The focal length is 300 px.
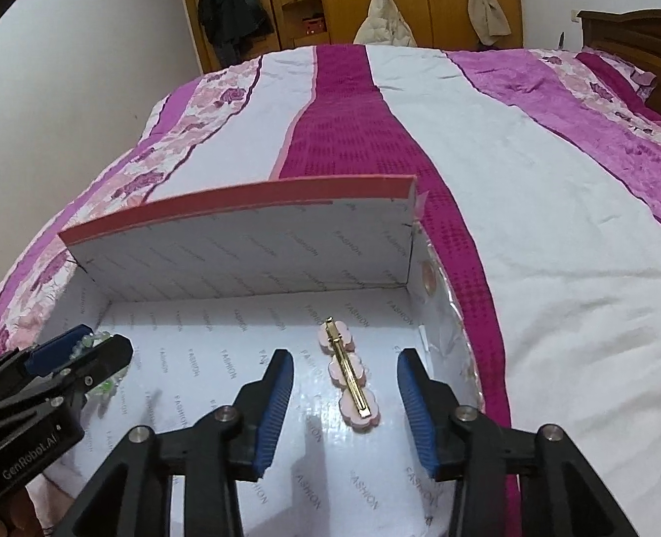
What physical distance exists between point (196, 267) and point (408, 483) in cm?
18.4

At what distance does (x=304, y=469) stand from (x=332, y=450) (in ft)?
0.056

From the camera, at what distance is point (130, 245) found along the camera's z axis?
0.182 metres

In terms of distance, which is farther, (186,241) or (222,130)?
(222,130)

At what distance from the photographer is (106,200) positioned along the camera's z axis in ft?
1.422

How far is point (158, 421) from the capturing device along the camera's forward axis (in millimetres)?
144

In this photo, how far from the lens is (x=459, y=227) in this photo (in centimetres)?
22.2

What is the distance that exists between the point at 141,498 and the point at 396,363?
0.139m

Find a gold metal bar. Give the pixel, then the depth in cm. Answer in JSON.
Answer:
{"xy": [350, 375], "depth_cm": 14.6}

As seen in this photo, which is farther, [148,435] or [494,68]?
[494,68]

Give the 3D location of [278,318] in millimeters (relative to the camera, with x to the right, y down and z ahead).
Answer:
(-34, 32, 193)

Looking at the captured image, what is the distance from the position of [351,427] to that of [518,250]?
16.9 centimetres

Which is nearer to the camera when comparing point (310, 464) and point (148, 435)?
point (148, 435)

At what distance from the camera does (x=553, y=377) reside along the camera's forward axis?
12.2cm

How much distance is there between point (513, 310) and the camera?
159 millimetres

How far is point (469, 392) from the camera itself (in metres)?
0.099

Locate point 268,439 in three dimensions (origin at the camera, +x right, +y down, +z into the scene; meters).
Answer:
(-0.018, 0.049, 0.076)

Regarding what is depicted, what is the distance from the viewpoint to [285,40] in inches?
86.69
